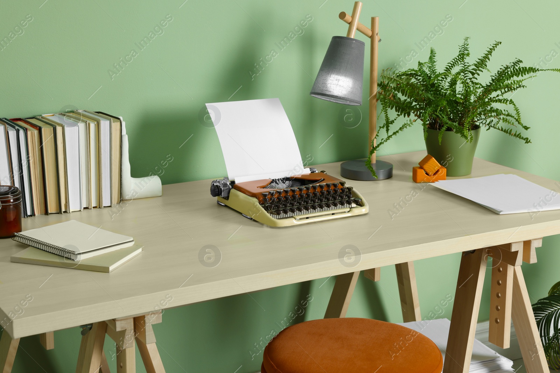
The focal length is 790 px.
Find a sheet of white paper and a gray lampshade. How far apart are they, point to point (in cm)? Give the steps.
Sheet of white paper: pixel (256, 140), depth ≈ 171.3 cm
Gray lampshade: pixel (341, 72), depth ≈ 170.7 cm
Offset in the image plane ≈ 23.5 cm
Depth offset = 171.3 - 170.7 = 0.6 cm
Total distance = sqrt(offset in the image plane^2 + depth offset^2) = sqrt(23.5^2 + 0.6^2) = 23.5 cm
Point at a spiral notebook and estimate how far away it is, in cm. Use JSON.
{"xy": [74, 239], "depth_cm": 141.8}
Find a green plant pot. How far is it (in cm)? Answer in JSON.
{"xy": [453, 151], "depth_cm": 181.3}
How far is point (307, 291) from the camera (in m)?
2.104
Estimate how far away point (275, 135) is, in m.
1.742
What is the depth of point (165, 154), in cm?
183.8
